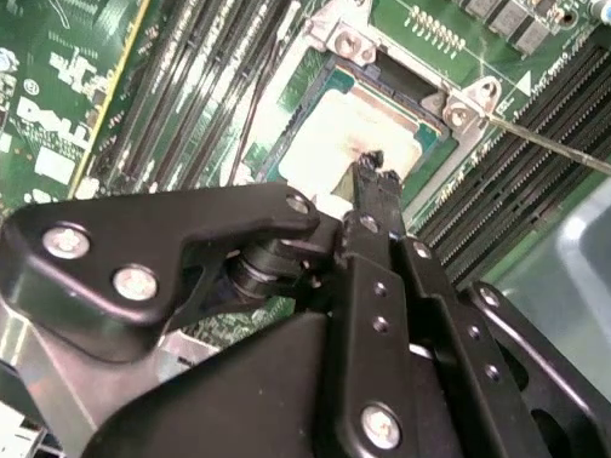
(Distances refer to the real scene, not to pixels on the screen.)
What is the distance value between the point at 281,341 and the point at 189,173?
0.125 metres

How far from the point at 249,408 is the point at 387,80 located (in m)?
0.131

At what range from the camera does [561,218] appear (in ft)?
0.630

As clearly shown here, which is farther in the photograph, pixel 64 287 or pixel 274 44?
pixel 274 44

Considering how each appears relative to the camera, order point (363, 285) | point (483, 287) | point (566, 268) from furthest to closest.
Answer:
point (566, 268) > point (483, 287) > point (363, 285)

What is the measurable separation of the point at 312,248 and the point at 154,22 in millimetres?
86

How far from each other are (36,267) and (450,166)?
0.151 m

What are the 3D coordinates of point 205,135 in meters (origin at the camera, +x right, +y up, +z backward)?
(-0.037, 0.035, -0.179)

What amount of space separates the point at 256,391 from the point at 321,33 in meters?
0.125

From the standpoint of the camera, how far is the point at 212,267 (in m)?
0.101

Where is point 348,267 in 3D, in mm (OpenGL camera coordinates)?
(9, -8, -97)

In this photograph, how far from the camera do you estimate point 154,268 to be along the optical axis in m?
0.074

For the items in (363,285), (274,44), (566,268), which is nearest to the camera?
(363,285)

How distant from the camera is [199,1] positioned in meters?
0.153

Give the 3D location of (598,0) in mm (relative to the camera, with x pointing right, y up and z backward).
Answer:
(93, 73, -144)

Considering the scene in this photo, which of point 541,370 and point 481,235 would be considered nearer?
point 541,370

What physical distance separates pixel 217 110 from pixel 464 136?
91mm

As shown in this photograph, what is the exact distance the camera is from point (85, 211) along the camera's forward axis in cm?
7.8

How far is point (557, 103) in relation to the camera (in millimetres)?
161

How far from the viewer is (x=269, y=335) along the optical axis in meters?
0.079

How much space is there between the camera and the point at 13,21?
163 mm

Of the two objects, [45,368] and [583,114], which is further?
[583,114]

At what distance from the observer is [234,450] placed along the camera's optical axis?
0.193 feet
